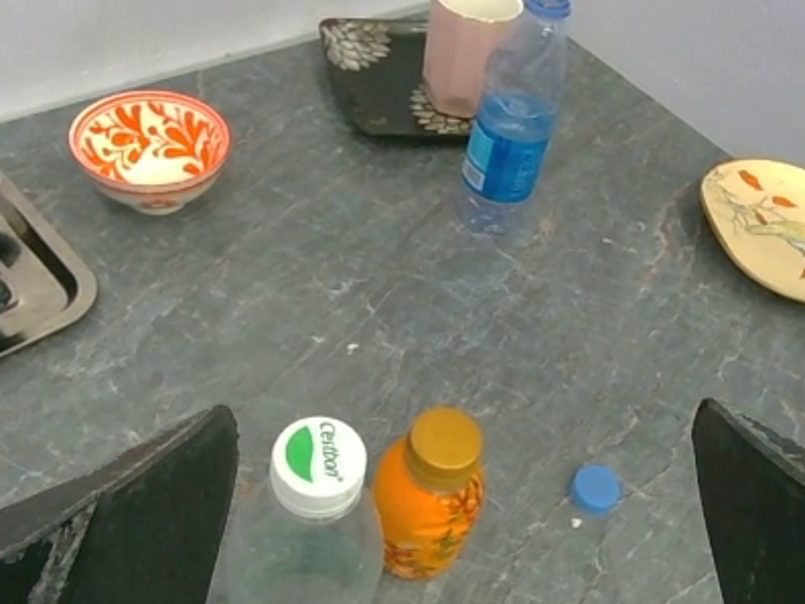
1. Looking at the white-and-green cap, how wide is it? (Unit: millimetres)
Close to 30 millimetres.
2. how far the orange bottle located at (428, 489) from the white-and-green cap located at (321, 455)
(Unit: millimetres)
It's about 157 millimetres.
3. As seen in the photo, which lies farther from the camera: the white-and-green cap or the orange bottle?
That would be the orange bottle.
